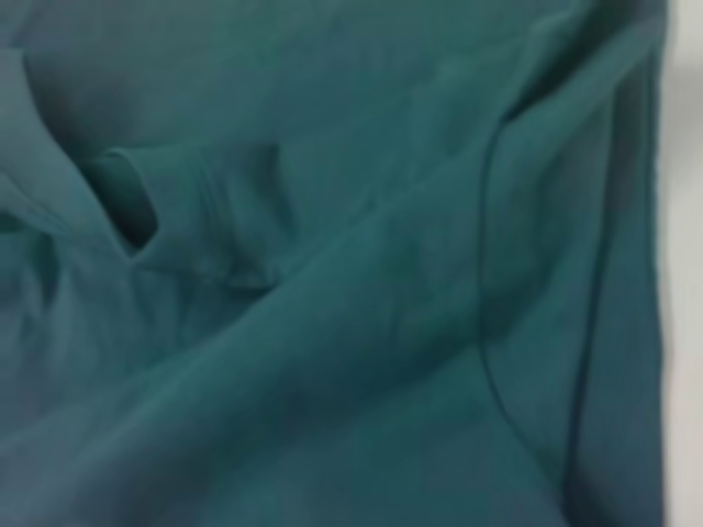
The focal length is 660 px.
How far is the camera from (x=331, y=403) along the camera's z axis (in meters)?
0.232

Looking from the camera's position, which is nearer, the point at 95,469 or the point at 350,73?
the point at 95,469

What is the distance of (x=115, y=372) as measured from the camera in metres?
0.260

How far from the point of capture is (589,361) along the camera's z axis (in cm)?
22.1

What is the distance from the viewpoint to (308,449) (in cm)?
22.7

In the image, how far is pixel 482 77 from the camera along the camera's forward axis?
28.8 cm

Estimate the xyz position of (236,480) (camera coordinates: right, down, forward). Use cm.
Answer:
(-4.1, 7.3, 22.8)

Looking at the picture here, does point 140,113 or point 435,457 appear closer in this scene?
point 435,457

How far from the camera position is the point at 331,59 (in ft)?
1.054

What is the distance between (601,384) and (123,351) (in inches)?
6.99

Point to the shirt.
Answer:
(328, 328)

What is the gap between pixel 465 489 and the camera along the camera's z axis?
0.207m

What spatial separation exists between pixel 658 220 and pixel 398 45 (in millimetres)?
146

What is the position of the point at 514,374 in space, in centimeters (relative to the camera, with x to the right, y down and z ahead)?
(5.2, 3.6, 22.3)

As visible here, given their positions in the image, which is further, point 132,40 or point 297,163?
point 132,40

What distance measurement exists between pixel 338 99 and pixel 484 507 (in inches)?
7.42

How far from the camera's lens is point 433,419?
22.2cm

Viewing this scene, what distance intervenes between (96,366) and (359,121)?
0.150m
